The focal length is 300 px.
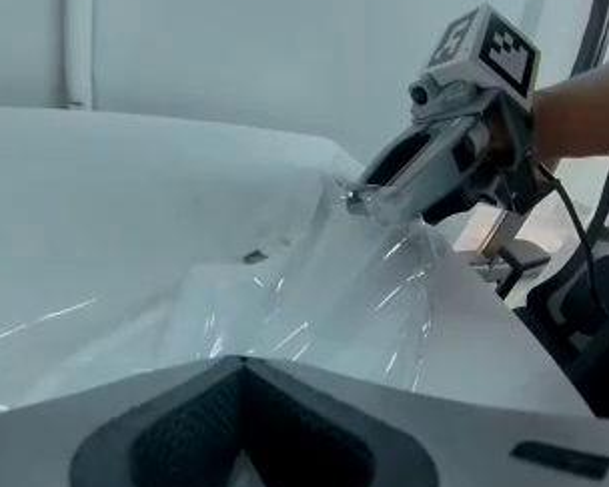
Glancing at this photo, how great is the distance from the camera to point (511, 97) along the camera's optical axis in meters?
0.193

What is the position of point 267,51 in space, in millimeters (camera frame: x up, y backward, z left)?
(318, -442, 51)

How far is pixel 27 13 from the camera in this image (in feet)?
0.827

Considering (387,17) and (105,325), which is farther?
(387,17)

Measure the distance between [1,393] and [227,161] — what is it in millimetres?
287

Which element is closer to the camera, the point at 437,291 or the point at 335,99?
the point at 437,291

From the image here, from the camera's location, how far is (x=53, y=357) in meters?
0.099

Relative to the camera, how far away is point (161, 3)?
338 millimetres

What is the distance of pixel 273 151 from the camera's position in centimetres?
38.6

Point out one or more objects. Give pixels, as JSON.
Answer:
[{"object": "bag", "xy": [297, 299]}]

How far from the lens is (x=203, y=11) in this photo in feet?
1.209

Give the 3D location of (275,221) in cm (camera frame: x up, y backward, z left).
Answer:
(1.8, -24.8, 2.3)

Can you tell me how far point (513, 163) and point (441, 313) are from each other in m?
0.130

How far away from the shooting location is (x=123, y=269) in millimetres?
152

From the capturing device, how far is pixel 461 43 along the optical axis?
0.644 feet

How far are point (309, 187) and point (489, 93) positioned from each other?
19.0cm

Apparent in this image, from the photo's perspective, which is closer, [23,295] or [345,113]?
[23,295]

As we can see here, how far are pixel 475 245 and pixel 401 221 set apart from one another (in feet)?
5.884
